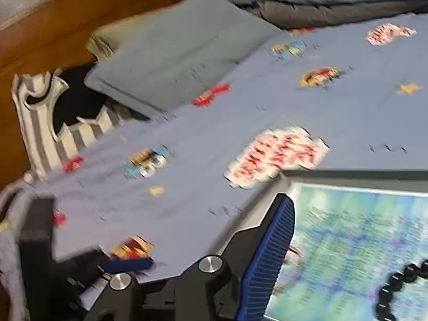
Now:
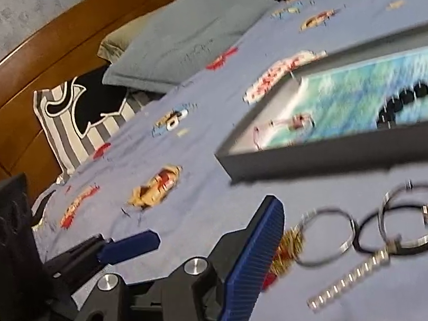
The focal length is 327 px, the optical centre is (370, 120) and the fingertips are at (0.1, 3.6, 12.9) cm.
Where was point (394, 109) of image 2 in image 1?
[394, 288]
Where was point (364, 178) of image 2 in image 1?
out of view
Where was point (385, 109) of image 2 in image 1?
[384, 287]
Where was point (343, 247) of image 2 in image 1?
out of view
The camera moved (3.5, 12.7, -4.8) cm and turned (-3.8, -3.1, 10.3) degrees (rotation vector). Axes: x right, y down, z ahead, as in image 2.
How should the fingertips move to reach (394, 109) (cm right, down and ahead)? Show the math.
Same point in image 1: (394, 288)
Lens distortion: too large to triangulate
Depth by eye ≈ 30.0 cm
Right of the camera = (x − centre x) × depth ÷ focal length = (394 − 370) × 30.0 ÷ 327 = 2.2 cm
Down from the camera = (y − centre y) × depth ÷ focal length = (109 − 120) × 30.0 ÷ 327 = -1.0 cm
From the fingertips = (right, down, depth) − fingertips = (2.2, -1.0, 30.0) − (0.1, 3.6, 12.9) = (2.1, -4.6, 17.1) cm
Is that point where the fingertips would close? no
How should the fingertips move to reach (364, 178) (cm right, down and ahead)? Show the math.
Same point in image 1: out of view, so can't triangulate
Depth by eye ≈ 24.5 cm
Right of the camera = (x − centre x) × depth ÷ focal length = (364 − 370) × 24.5 ÷ 327 = -0.4 cm
Down from the camera = (y − centre y) × depth ÷ focal length = (178 − 120) × 24.5 ÷ 327 = 4.3 cm
From the fingertips = (right, down, depth) − fingertips = (-0.4, 4.3, 24.5) − (0.1, 3.6, 12.9) = (-0.5, 0.7, 11.6) cm
Is that point where the fingertips would close? no
